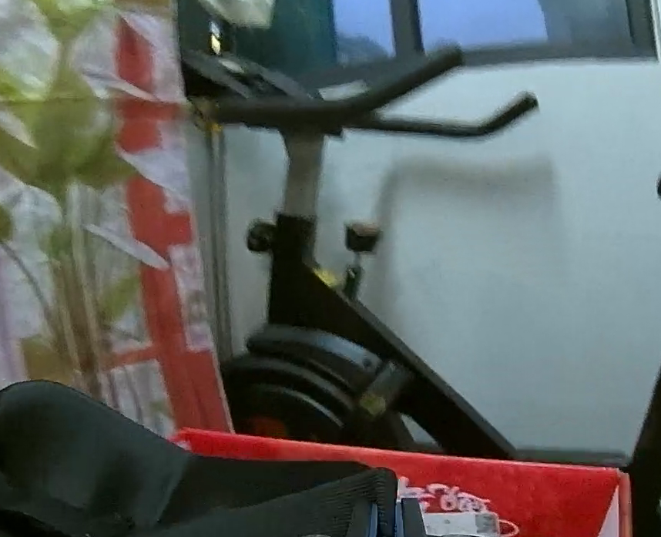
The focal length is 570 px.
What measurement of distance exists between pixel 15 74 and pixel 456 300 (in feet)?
2.722

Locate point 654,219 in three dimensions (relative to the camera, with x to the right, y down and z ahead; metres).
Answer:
(0.537, -0.102, 0.861)

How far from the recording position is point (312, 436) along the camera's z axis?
0.895 meters

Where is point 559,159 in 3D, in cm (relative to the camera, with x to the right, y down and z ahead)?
(38.9, -20.1, 93.6)

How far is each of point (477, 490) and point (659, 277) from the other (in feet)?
2.418

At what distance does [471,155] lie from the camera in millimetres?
1018

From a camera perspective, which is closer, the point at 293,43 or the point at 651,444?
the point at 651,444

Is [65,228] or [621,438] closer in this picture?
[65,228]

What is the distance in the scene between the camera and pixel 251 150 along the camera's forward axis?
1.240 meters

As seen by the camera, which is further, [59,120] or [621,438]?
[621,438]

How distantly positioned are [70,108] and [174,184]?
0.645ft

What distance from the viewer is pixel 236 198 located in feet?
4.169

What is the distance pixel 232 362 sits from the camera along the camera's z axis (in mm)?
961

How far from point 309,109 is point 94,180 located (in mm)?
279

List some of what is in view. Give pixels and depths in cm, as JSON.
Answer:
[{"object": "red box", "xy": [535, 485], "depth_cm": 29.5}]

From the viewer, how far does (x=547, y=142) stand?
0.943 m

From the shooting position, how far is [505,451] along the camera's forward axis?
0.758 meters

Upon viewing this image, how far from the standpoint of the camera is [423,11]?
1.169 m
